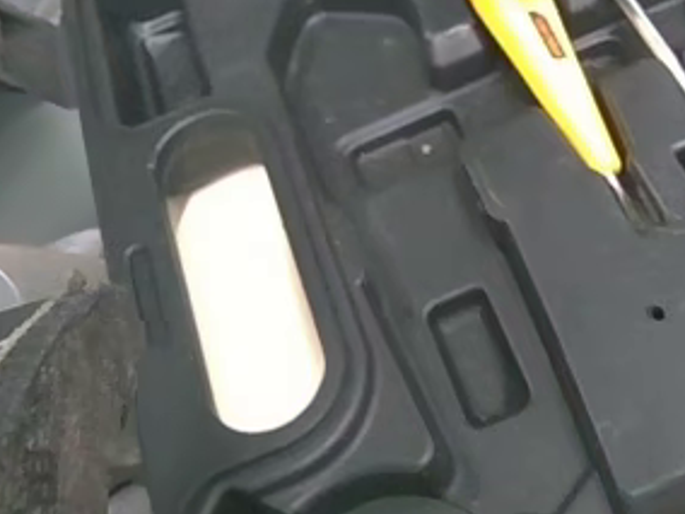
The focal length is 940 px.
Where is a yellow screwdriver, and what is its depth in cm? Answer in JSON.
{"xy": [560, 80], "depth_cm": 21.4}
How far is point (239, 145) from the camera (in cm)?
23.6
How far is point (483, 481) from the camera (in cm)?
17.9
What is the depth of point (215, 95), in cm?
23.7
